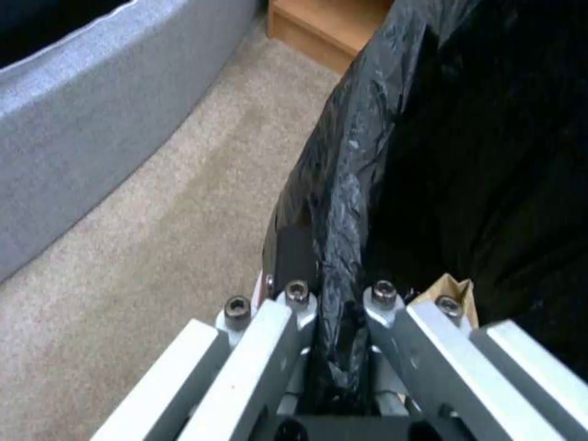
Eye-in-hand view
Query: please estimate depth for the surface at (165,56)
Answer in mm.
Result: 472
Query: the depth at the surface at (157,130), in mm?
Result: 521
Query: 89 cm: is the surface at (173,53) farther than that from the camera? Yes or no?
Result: No
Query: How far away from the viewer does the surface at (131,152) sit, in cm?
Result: 49.2
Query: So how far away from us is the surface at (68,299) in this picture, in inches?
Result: 16.3
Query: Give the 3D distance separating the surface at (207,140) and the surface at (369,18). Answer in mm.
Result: 468
